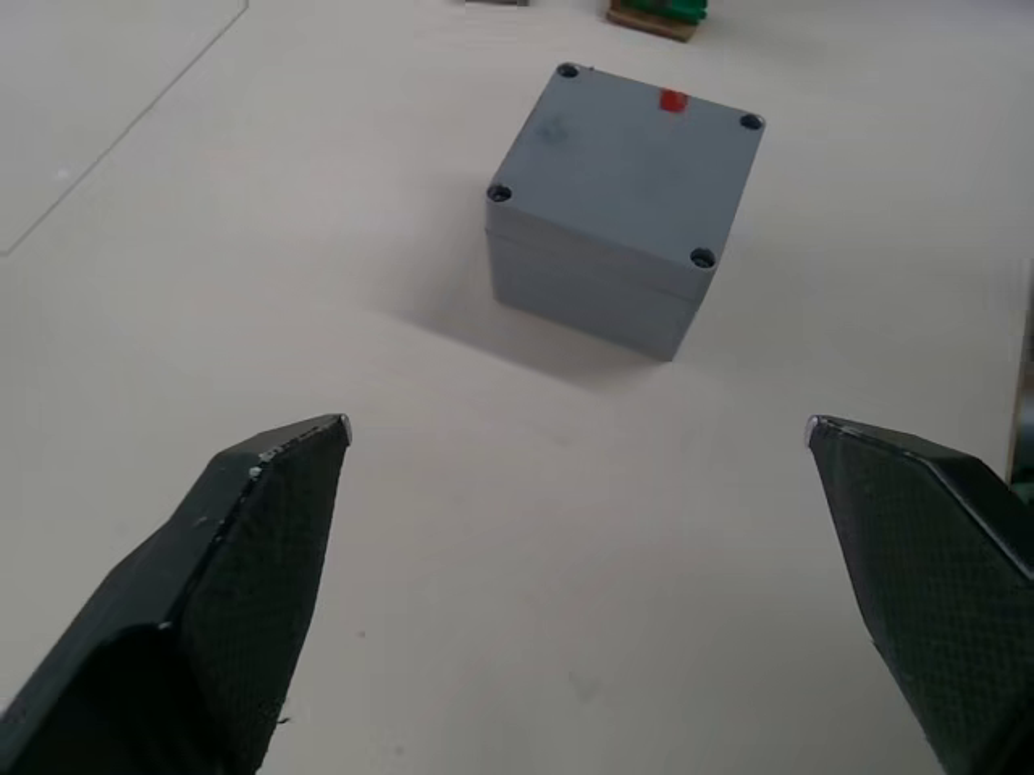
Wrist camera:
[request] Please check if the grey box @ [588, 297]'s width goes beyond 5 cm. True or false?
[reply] true
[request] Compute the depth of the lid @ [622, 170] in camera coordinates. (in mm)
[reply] 204 mm
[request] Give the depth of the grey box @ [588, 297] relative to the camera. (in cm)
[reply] 22.3 cm
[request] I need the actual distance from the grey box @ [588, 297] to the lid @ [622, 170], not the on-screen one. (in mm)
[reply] 44 mm
